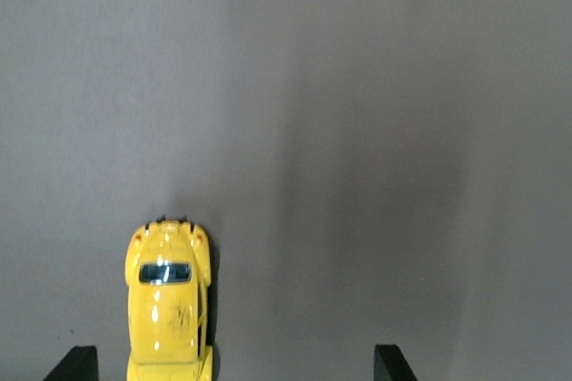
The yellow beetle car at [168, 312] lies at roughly 23.3 centimeters from the camera.
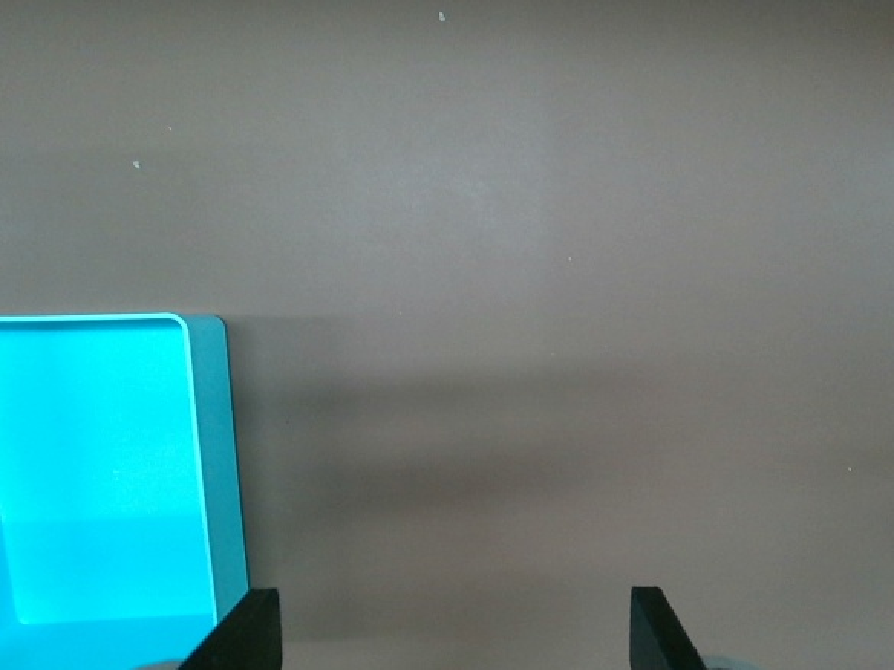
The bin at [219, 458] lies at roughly 51.8 centimeters from the camera.
